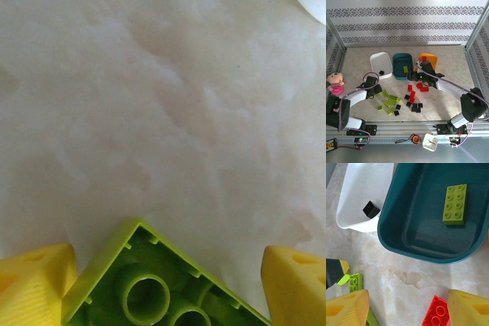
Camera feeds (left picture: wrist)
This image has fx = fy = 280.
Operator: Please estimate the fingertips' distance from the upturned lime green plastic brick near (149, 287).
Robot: Roughly 1.1 centimetres
